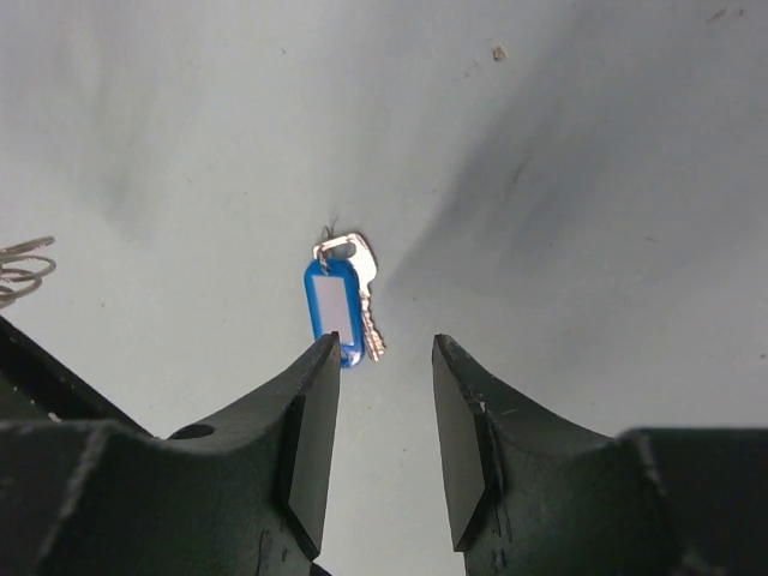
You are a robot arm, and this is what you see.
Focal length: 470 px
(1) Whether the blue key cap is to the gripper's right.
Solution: Nope
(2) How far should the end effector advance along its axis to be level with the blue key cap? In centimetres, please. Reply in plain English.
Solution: About 3.6 centimeters along the axis.
